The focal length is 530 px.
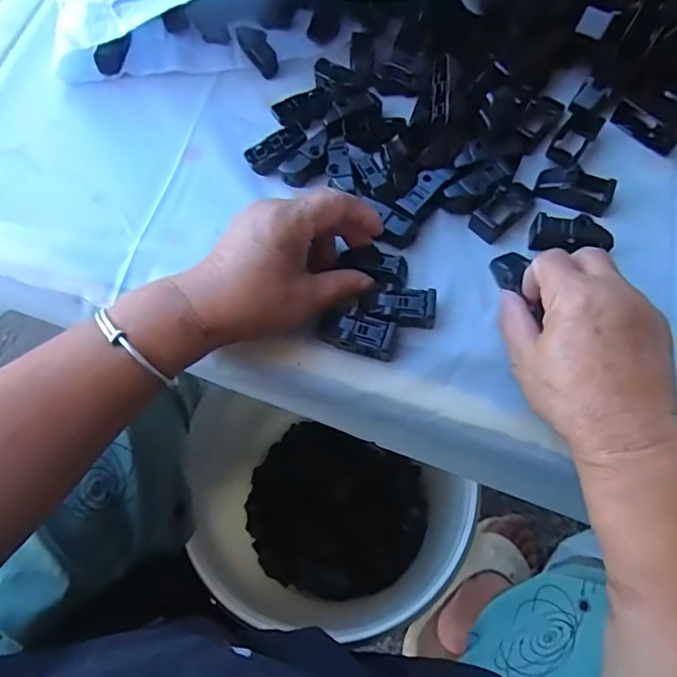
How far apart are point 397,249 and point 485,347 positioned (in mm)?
90

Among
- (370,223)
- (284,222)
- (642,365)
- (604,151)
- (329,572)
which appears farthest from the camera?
(329,572)

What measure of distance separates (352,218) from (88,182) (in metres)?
0.21

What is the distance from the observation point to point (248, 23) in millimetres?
421

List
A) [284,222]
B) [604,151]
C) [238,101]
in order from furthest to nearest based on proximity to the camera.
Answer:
1. [238,101]
2. [604,151]
3. [284,222]

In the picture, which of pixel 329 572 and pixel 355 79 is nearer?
pixel 355 79

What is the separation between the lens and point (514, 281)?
33.0 cm

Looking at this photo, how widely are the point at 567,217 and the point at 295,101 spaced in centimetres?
21.3

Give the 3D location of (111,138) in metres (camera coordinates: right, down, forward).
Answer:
(-0.176, -0.155, 0.407)

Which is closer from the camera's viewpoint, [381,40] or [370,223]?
[370,223]

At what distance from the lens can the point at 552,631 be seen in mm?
340

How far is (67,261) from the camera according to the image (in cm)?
36.3

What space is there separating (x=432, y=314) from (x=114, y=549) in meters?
0.28

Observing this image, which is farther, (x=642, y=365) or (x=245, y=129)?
(x=245, y=129)

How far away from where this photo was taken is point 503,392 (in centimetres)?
31.3

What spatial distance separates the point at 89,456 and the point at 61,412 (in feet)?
0.13

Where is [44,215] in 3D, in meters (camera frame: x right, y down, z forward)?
(-0.210, -0.088, 0.375)

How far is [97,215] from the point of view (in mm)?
376

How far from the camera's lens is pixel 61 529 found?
0.36 m

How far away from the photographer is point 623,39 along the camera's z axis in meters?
0.37

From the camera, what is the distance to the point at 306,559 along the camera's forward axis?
0.69 metres

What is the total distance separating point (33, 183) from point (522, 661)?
47.4 centimetres

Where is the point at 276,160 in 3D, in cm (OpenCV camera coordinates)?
(-4.5, -12.9, 38.1)
